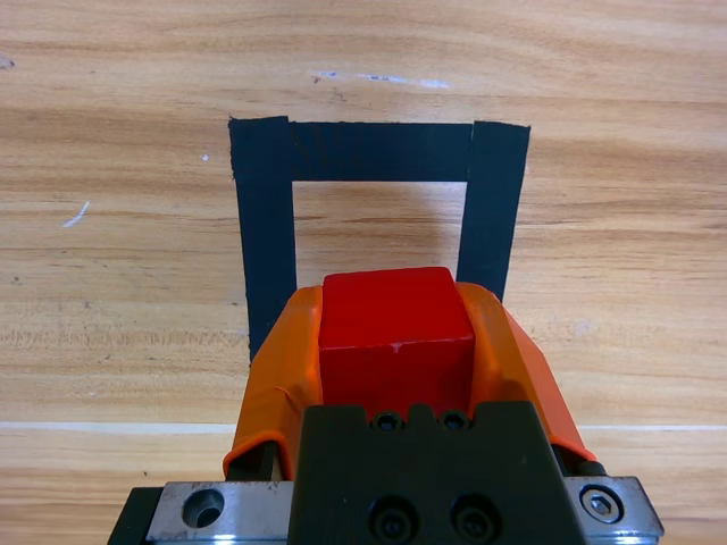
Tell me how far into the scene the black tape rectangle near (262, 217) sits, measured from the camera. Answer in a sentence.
From the lens, the black tape rectangle near (262, 217) is about 6.4 in away.
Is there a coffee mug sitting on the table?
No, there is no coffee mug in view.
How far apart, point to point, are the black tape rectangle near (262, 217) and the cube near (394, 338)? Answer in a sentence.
Going straight from the black tape rectangle near (262, 217) to the cube near (394, 338) covers 3.1 in.
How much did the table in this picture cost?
The photo can't show what the table cost, so I can't tell.
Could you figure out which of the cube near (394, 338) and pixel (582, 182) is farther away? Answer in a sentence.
Comparing pixel (582, 182) and the cube near (394, 338), the more distant object is pixel (582, 182).
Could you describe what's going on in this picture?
A gripper with orange fingers is holding a red block above a wooden surface. Black tape marks out a shape on the wood just beyond it, and there are a few pale scuffs on the surface.
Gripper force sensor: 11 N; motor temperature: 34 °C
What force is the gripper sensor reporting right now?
The gripper force sensor is reporting 11 N.
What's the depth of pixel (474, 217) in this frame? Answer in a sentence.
From the viewpoint of this photo, pixel (474, 217) is 6.5 in away.
